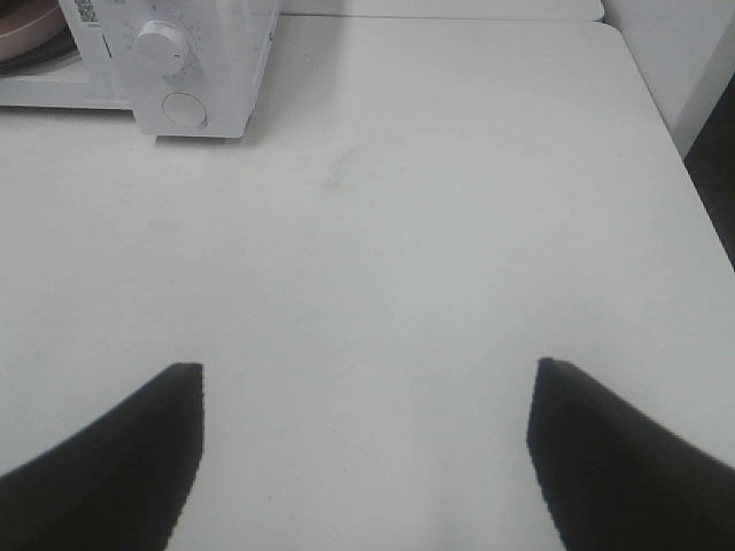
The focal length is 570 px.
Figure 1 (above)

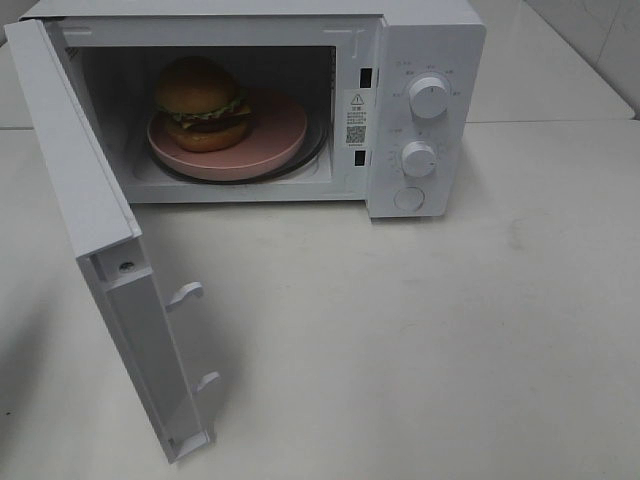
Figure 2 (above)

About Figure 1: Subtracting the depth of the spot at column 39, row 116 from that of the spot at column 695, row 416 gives -7.3 inches.
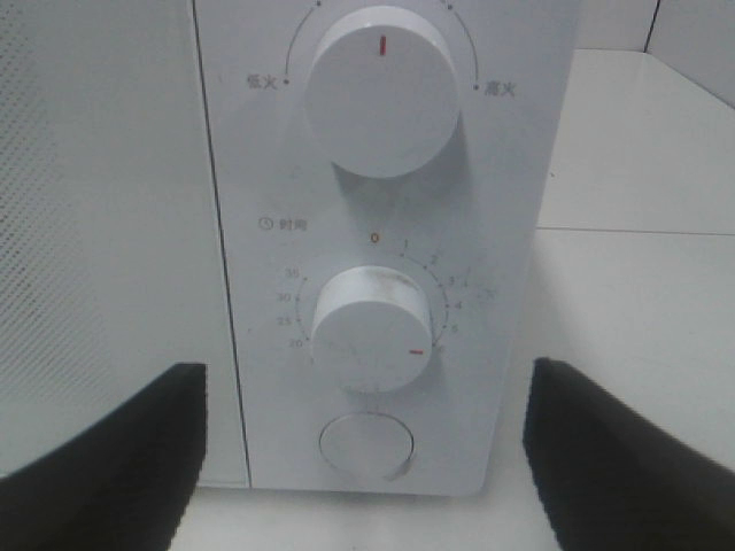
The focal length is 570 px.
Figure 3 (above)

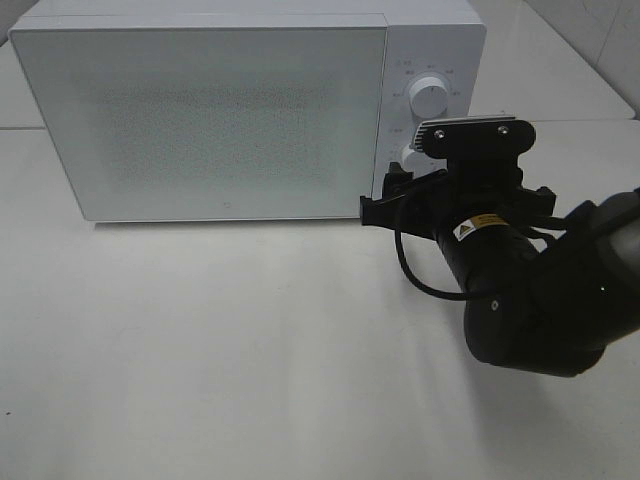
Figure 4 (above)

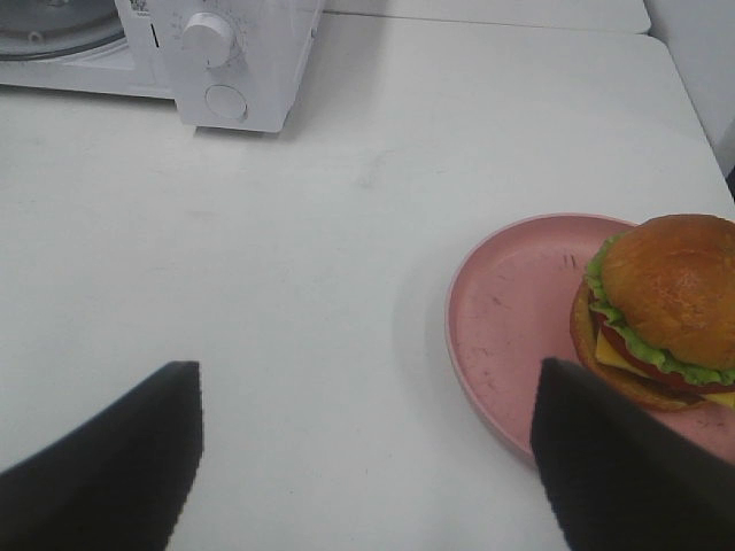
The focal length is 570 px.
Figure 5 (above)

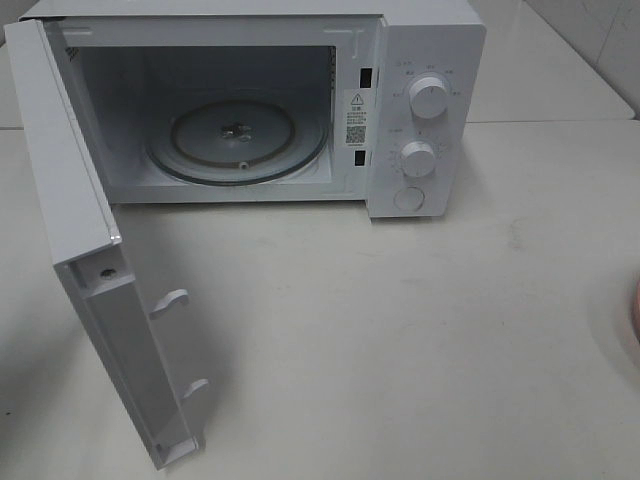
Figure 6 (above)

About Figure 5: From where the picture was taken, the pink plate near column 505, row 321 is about 16.0 inches away.
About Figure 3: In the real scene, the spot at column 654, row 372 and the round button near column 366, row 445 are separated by 7.9 inches, point to point.
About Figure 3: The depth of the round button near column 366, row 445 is 8.8 inches.
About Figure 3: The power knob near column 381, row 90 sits 5.3 inches from the camera.
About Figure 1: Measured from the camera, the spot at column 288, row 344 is 15.8 inches away.
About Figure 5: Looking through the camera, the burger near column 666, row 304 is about 11.8 inches away.
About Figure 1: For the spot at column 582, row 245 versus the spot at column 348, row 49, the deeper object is the spot at column 348, row 49.
